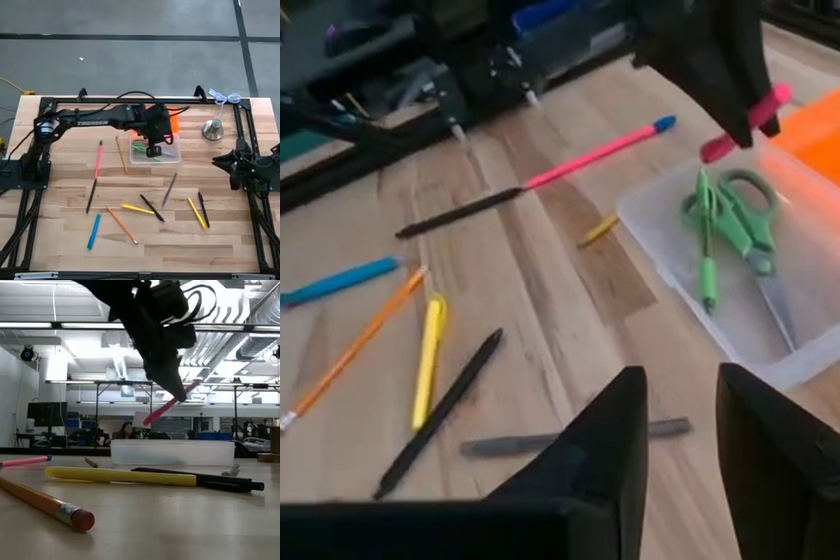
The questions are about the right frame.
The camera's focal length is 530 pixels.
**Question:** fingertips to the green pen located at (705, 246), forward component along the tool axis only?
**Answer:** Approx. 0.291 metres.

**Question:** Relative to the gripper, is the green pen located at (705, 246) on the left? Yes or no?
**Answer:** No.

